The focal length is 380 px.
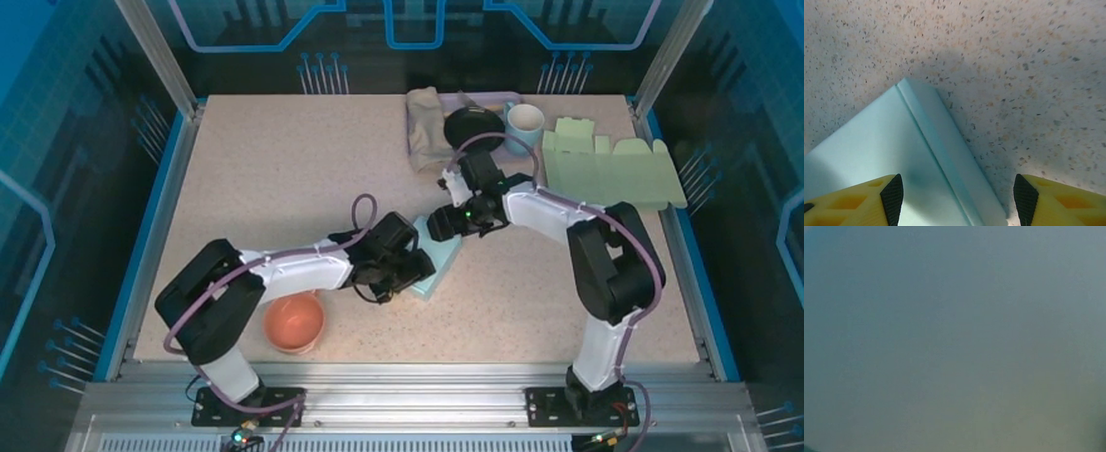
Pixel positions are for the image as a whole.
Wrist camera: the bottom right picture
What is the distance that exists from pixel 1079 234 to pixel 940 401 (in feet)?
0.136

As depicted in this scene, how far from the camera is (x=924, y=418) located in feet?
0.235

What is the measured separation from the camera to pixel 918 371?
6.8 centimetres

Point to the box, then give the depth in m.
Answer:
[954, 296], 0.065 m

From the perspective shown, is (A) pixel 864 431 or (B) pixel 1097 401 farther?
(B) pixel 1097 401

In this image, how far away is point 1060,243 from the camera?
0.070m

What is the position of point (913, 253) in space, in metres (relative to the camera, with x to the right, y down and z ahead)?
(-0.007, -0.014, 0.060)

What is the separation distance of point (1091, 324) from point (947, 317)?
0.033 metres

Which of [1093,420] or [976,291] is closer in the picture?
[976,291]

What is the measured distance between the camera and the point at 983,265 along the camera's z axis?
0.065 metres

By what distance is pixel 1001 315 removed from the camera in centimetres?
7.0

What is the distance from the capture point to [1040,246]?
0.068 meters

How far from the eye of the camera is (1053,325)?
0.075m

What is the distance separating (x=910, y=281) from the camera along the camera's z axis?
0.203ft

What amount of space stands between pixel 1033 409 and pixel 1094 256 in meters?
0.034

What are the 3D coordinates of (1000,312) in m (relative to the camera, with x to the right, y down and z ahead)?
(0.008, -0.005, 0.070)

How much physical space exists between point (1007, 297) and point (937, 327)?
14 millimetres
